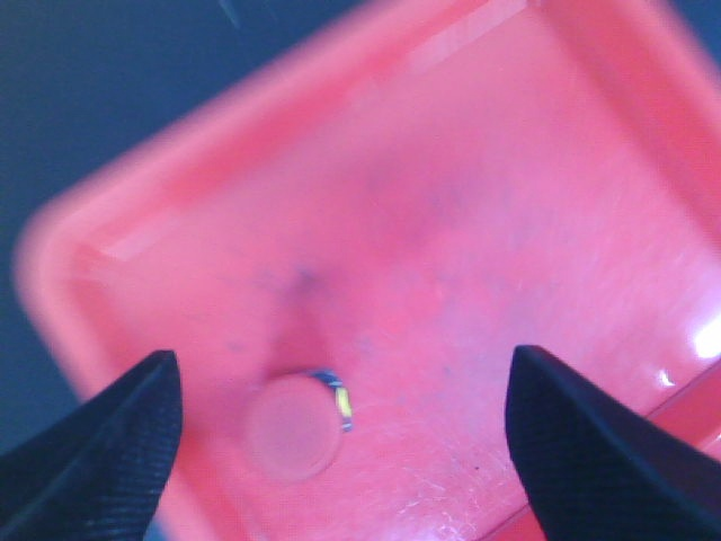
(1) Give me the range from the camera to point x=273, y=150.
Solution: About 11.9 inches
(2) what is distance between point x=498, y=296 and point x=483, y=220
Solution: About 1.6 inches
(3) What's the camera depth reading for point x=227, y=171?
Solution: About 11.6 inches
(4) how far between point x=330, y=339 and point x=273, y=150
Solution: About 4.2 inches
(5) Is point x=498, y=296 less than 30 inches away from where the picture was taken?
Solution: Yes
